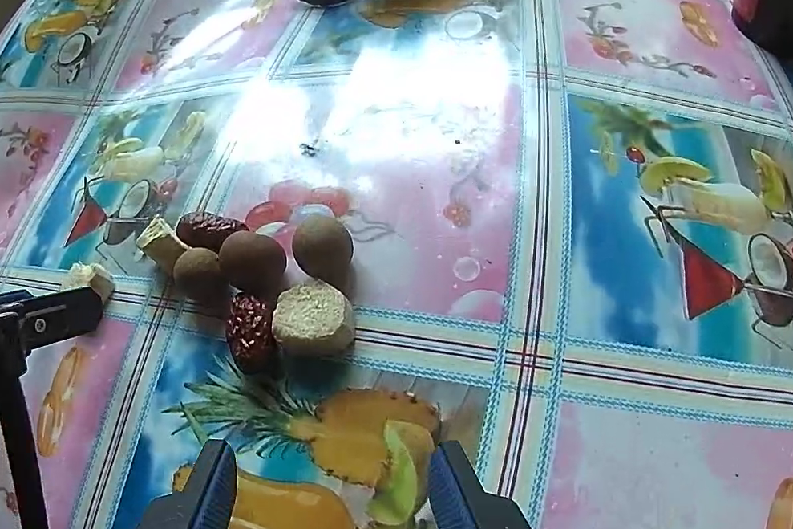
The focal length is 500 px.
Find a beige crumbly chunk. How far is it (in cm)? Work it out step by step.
Location: (313, 322)
Opposite edges: (272, 320), (353, 315)
Size in pixels = √((353 − 272)² + (320 − 315)²) = 81 px
Real size ≈ 2.8 cm
Distance = focal length × real size / size in pixels = 500 × 2.8 / 81 = 17.3 cm
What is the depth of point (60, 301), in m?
0.172
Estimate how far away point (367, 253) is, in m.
0.189
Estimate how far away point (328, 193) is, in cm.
20.7
